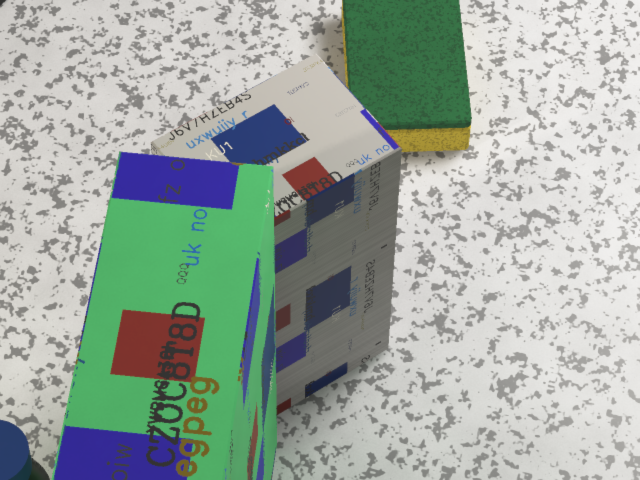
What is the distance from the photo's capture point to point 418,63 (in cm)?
112.4

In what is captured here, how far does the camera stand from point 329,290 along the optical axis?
0.975 metres

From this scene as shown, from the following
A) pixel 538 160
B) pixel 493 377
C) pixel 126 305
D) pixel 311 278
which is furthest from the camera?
pixel 538 160

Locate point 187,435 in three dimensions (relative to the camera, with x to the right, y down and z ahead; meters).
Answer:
(-0.047, 0.070, 0.775)

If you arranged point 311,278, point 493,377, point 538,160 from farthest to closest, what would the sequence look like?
point 538,160 > point 493,377 > point 311,278

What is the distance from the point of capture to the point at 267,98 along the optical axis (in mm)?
936

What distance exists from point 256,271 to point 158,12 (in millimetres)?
389

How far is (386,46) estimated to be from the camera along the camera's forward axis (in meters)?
1.130

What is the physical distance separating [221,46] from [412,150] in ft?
0.403

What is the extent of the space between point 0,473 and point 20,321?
0.197 metres

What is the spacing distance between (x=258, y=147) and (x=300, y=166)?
0.020m

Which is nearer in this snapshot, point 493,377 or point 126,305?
point 126,305

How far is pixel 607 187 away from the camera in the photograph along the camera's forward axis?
111.3 centimetres

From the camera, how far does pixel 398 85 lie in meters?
1.116

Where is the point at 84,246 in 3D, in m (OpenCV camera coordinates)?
(-0.118, 0.003, 1.089)

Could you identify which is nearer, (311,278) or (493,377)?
(311,278)

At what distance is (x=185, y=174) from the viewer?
0.841 metres

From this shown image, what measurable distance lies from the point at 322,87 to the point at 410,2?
221 mm

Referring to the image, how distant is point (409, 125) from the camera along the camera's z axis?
110.3 cm

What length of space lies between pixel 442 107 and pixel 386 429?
17.8 cm

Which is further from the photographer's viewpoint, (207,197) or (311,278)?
(311,278)

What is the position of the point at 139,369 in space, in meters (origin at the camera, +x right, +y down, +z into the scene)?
(-0.066, 0.047, 0.791)

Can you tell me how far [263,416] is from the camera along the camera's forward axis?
3.024ft
